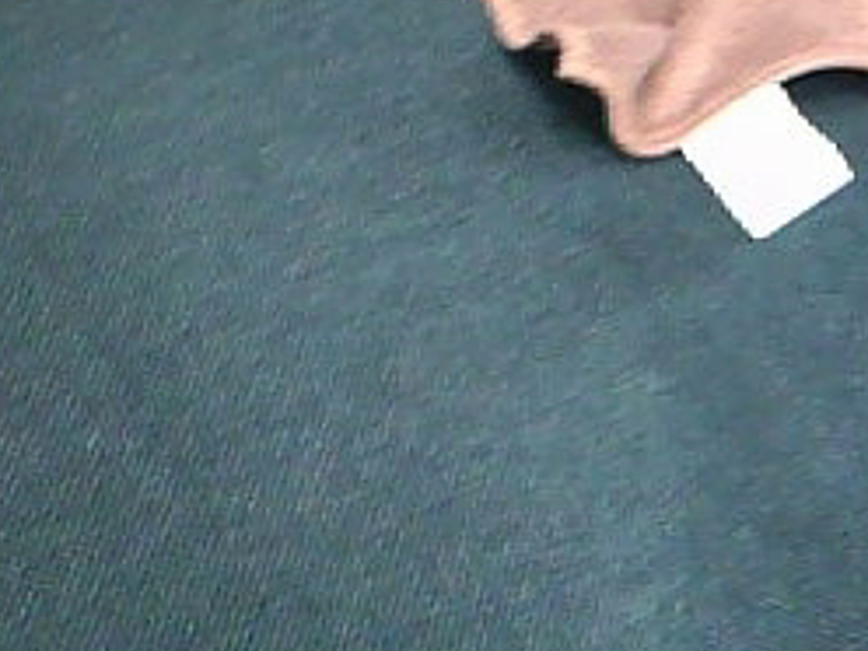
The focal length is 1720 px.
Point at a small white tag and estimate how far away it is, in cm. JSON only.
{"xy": [771, 166], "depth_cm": 41.7}
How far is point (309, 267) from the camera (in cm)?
38.3
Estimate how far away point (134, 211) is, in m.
0.381
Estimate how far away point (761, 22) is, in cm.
42.9
